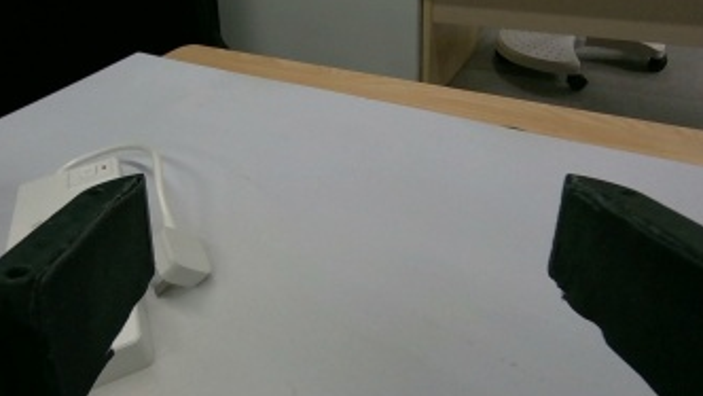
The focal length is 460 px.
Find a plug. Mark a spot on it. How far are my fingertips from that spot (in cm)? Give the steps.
Where the fingertips would meet: pixel (344, 189), depth ≈ 11.2 cm
Plug: pixel (178, 253), depth ≈ 29.7 cm
Forward = object depth − fingertip depth = 29.7 − 11.2 = 18.5 cm
Right of the fingertips ≈ -9.2 cm
Down from the fingertips ≈ 5.2 cm
Distance = √(forward² + right² + down²) = √(18.5² + (-9.2)² + 5.2²) = 21.3 cm
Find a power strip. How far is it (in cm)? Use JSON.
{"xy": [45, 193], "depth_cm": 38.2}
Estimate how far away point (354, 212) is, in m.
0.35
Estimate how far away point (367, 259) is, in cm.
31.5
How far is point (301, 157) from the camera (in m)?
0.42
